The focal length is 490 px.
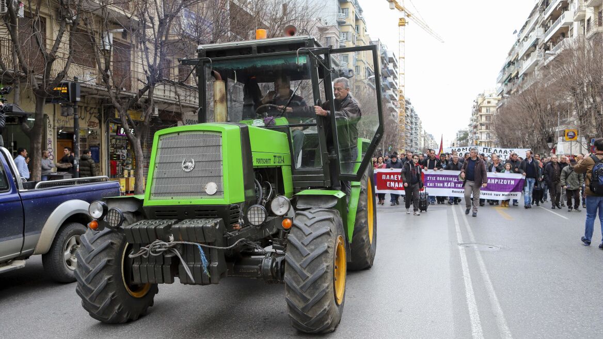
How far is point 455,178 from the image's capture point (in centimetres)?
1850

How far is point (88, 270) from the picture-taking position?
462 cm

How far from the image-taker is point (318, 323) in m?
4.35

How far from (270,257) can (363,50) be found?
2589mm

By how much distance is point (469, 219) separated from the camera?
1372cm

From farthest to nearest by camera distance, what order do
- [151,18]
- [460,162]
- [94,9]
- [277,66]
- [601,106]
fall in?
[601,106] → [460,162] → [151,18] → [94,9] → [277,66]

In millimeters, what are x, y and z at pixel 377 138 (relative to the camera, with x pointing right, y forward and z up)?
(1026, 6680, 417)

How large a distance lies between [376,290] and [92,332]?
331 cm

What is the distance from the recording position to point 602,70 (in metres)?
25.4

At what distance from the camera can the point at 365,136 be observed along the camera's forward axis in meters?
6.88

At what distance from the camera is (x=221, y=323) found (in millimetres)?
5000

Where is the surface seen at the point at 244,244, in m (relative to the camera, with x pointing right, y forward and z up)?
(-0.56, 4.84, -0.73)

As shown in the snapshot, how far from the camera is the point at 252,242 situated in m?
4.89

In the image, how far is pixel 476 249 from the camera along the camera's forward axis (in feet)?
29.6

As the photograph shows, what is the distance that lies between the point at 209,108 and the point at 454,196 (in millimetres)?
14141

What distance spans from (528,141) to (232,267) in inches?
1794

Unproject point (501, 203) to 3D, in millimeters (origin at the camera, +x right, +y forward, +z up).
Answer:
(7575, 18641, -1280)

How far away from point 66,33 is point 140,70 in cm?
341

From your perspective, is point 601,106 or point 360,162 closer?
point 360,162

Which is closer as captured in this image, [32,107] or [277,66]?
[277,66]

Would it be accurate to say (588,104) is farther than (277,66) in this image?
Yes

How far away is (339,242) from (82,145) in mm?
17233

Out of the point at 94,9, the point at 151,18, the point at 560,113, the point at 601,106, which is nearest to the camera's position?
the point at 94,9
